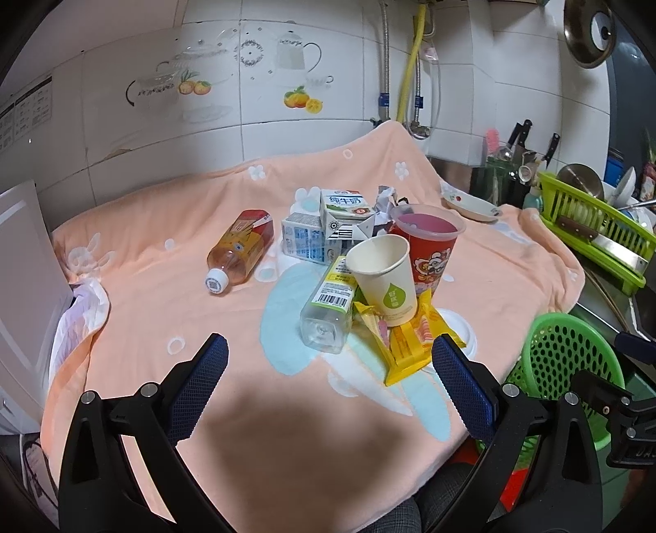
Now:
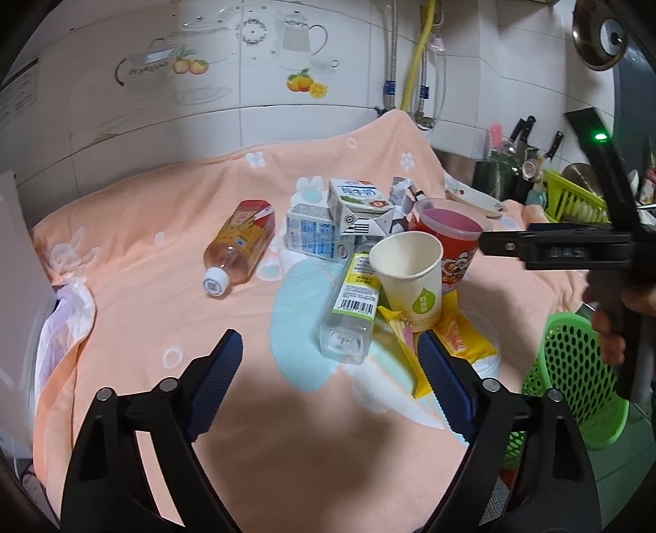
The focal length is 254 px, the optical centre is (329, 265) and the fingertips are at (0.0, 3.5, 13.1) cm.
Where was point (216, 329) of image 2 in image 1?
[215, 323]
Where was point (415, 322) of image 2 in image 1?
[388, 317]
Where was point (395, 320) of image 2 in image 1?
[369, 315]
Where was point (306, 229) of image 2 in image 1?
[299, 236]
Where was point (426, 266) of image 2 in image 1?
[392, 263]
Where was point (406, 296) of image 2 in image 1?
[376, 291]
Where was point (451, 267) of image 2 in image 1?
[425, 267]
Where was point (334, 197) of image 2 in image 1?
[322, 206]
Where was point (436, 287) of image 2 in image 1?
[406, 283]
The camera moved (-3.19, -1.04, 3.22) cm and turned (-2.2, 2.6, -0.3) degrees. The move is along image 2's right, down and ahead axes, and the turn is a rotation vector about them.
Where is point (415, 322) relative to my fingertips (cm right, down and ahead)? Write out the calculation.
In image 1: (388, 317)
Lens distortion: small
Corrected for the turn = (388, 317) rotated by (2.2, -2.6, 0.3) degrees = (375, 307)
Shift in x = 375 - 415 = -40 px
Pixels from centre = 375 - 329 = 46 px
Depth = (focal length * move right - pixels from centre * move ahead) / shift = (254 * (-3.19) - 46 * 3.22) / (-40) = (-810.26 - 148.12) / (-40) = -958.38 / (-40) = 24.0 cm
Right of the camera ~ 8.5 cm
Down from the camera ~ 5.8 cm
From the fingertips = (right, down, depth) - fingertips = (8.5, 5.8, 24.0) - (0.0, 3.5, 13.1) = (8.5, 2.3, 10.9) cm
Would closing now pinch that exact spot? no
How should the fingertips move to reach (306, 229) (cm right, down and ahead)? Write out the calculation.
In image 1: (299, 236)
Lens distortion: small
Corrected for the turn = (299, 236) rotated by (2.2, -2.6, 0.3) degrees = (287, 226)
Shift in x = 287 - 306 = -19 px
Pixels from centre = 287 - 329 = -42 px
Depth = (focal length * move right - pixels from centre * move ahead) / shift = (254 * (-3.19) - (-42) * 3.22) / (-19) = (-810.26 - (-135.24)) / (-19) = -675.02 / (-19) = 35.5 cm
Right of the camera = (x - centre x) * depth / focal length = (306 - 329) * 35.5 / 254 = -3.2 cm
Down from the camera = (y - centre y) * depth / focal length = (229 - 265) * 35.5 / 254 = -5.0 cm
From the fingertips = (right, down, depth) - fingertips = (-3.2, -5.0, 35.5) - (0.0, 3.5, 13.1) = (-3.2, -8.5, 22.4) cm
Would closing now pinch that exact spot? no
